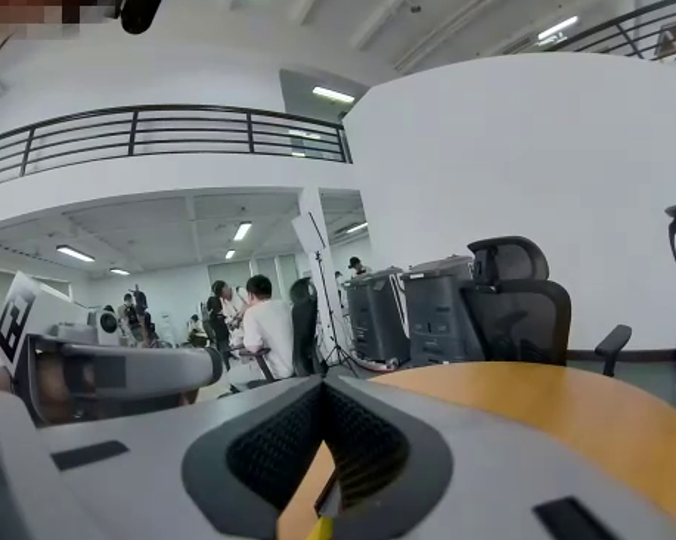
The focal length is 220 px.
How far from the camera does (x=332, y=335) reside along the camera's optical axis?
2.47 m

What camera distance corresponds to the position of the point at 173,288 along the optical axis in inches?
172.47

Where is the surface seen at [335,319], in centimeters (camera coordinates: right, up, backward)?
(-2.3, -57.8, -256.6)

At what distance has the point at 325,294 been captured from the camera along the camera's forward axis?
248.9 centimetres

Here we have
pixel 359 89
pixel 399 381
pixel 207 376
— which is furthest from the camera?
pixel 359 89

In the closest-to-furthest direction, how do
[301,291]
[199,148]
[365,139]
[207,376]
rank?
[207,376] < [301,291] < [199,148] < [365,139]

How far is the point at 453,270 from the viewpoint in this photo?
1709 mm

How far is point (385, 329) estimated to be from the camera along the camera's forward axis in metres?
2.46

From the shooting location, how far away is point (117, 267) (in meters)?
3.69

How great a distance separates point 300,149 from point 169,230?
2.60 meters

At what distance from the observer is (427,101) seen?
2205 mm

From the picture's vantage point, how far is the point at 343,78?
12.340ft

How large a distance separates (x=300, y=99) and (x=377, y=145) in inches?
88.98

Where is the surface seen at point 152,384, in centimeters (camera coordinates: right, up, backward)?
(-10.5, -6.6, -9.5)

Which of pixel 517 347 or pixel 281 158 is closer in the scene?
pixel 517 347

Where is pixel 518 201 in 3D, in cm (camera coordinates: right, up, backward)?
(168.2, 63.5, -172.9)

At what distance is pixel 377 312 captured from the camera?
2428 millimetres

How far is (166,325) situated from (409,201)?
5474 mm

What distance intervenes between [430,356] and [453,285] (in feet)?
2.35

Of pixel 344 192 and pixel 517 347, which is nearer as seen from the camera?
pixel 517 347

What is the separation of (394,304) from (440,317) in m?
0.76

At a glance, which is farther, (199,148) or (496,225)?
(199,148)

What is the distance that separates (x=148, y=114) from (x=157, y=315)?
410.0cm
